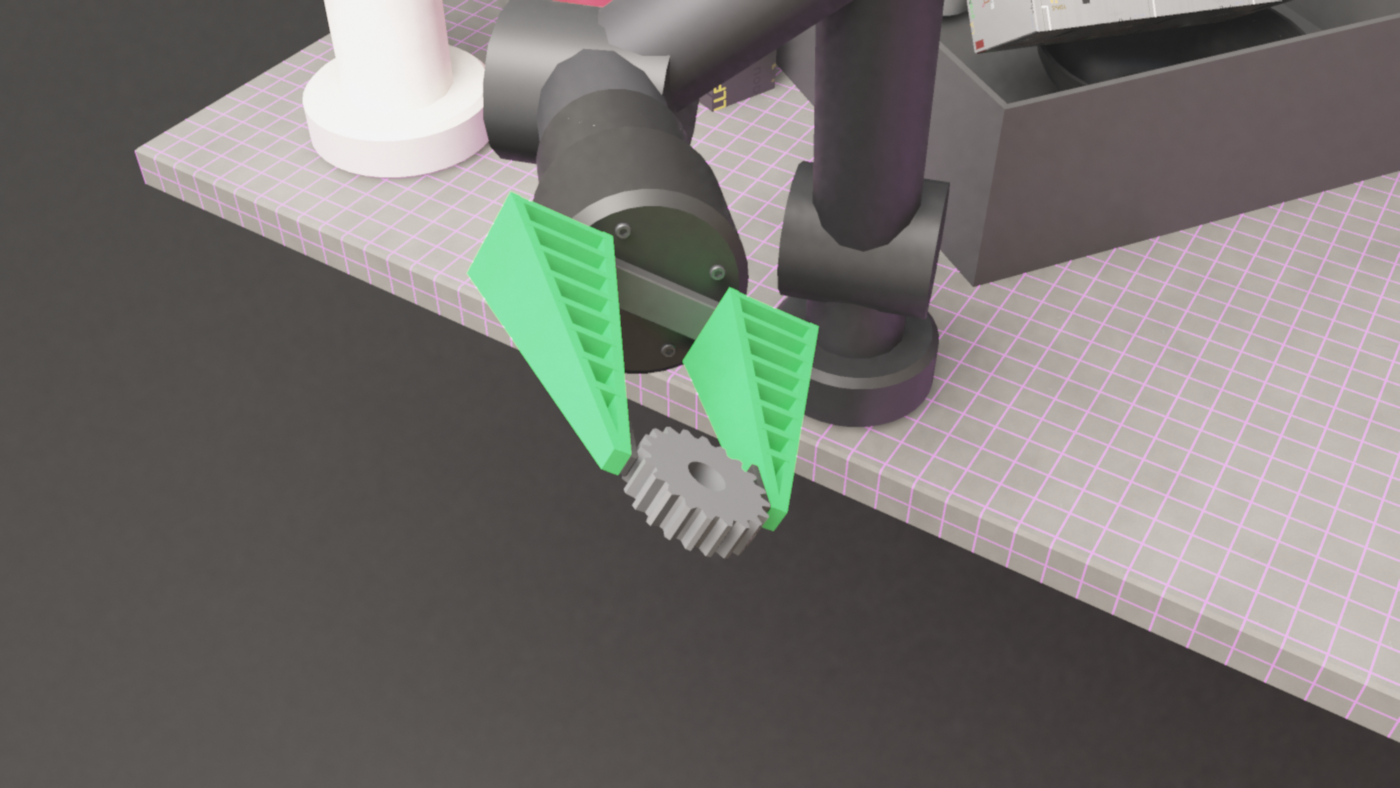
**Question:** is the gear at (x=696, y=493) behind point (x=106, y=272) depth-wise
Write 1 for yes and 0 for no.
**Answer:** 0

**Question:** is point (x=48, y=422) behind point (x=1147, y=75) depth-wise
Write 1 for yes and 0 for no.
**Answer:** 1

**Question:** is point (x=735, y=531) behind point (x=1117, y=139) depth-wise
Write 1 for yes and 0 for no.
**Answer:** 0

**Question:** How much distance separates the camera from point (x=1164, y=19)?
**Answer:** About 34.8 inches

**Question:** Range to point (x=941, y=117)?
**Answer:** About 30.9 inches

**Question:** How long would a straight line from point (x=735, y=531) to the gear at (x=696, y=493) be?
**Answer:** About 0.5 inches

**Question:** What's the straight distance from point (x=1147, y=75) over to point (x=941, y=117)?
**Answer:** About 4.5 inches

